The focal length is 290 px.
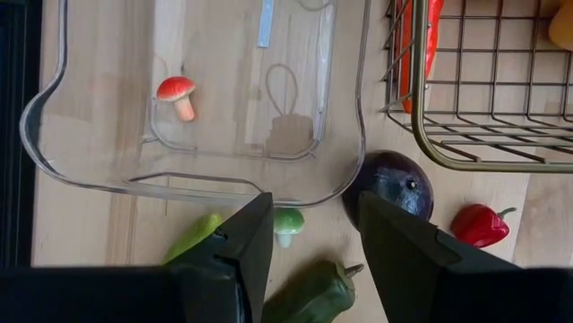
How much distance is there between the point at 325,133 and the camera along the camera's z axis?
0.242 m

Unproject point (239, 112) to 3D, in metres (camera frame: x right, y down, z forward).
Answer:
(-0.039, -0.041, 0.242)

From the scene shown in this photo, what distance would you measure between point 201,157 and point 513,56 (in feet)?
0.876

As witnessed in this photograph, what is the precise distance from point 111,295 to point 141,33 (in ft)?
0.841

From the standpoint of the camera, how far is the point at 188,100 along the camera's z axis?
0.226m

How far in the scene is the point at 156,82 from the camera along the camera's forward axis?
0.241 m

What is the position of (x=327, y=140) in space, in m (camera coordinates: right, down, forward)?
(0.033, -0.018, 0.243)

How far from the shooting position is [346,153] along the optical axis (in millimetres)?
243

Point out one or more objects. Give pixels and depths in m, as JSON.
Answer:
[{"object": "dark purple eggplant", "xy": [393, 183], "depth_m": 0.197}, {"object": "small red pepper", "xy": [481, 223], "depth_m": 0.225}]

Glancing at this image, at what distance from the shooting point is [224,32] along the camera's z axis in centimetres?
23.7

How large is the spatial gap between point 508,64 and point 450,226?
0.140 metres

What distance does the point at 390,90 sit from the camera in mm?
238

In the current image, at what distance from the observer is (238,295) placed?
0.199ft

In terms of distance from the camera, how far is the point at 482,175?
24.3cm

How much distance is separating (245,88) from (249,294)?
7.71 inches
